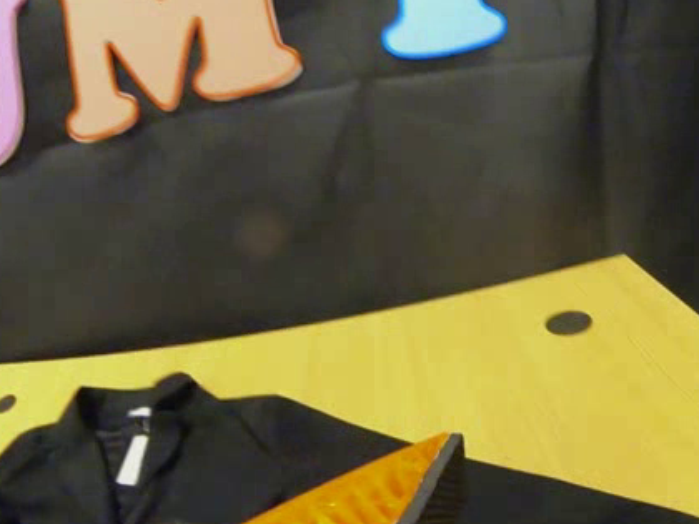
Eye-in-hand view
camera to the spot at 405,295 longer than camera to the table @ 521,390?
yes

